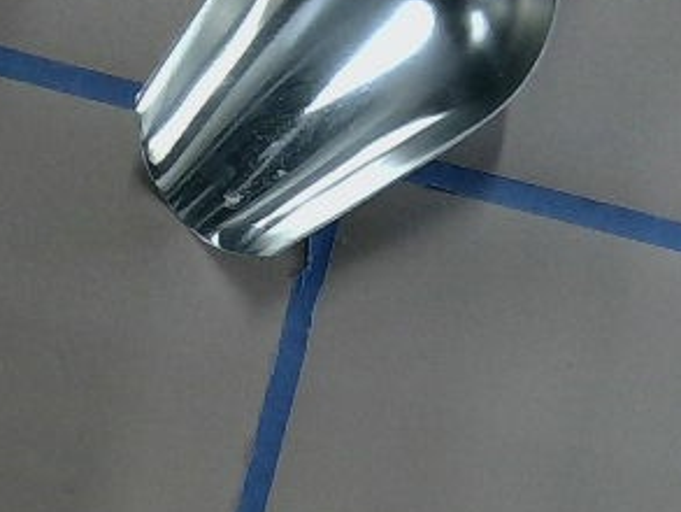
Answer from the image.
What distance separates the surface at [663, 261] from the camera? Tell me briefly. Depth: 39.0 centimetres.
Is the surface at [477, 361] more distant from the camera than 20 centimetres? yes
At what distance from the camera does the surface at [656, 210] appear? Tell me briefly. It's roughly 39.3 centimetres from the lens.
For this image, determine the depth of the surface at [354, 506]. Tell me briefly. Its depth is about 37.0 centimetres.
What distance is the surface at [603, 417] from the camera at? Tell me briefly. Looks like 38.2 centimetres.
